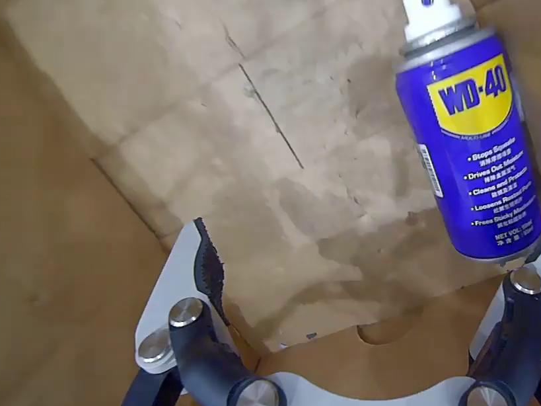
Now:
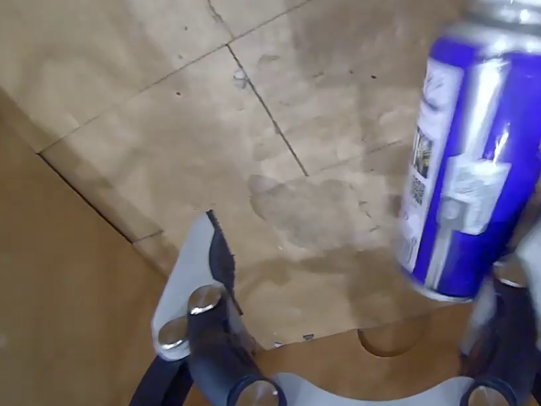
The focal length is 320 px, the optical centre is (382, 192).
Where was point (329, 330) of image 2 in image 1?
[331, 328]
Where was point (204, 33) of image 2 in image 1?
[223, 56]
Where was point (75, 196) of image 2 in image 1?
[118, 197]
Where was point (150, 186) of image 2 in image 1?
[178, 185]
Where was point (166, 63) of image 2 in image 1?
[195, 81]
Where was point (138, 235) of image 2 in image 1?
[165, 231]
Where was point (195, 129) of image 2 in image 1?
[216, 133]
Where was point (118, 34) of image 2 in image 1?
[162, 61]
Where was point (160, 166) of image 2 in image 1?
[187, 166]
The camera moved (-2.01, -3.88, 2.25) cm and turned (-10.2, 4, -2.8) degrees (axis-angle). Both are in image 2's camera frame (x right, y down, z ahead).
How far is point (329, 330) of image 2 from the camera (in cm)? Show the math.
Same point in image 1: (331, 328)
Lens distortion: small
With the camera's turn undone = (331, 328) rotated by (10.2, -4, 2.8) degrees = (306, 263)
Parallax in y = 263 - 330 = -67 px
Pixels from centre = 263 - 192 = 71 px
Depth = (focal length · move down - pixels from centre · move ahead) / parallax = (320 · (-3.88) - 71 · 2.25) / (-67) = (-1241.6 - 159.75) / (-67) = -1401.35 / (-67) = 20.9 cm
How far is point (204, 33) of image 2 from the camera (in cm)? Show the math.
Same point in image 1: (223, 56)
Lens distortion: small
With the camera's turn undone = (223, 56) rotated by (10.2, -4, 2.8) degrees = (185, -35)
Parallax in y = -35 - 33 = -68 px
Pixels from centre = -35 - 192 = -227 px
Depth = (focal length · move down - pixels from centre · move ahead) / parallax = (320 · (-3.88) - (-227) · 2.25) / (-68) = (-1241.6 - (-510.75)) / (-68) = -730.85 / (-68) = 10.7 cm
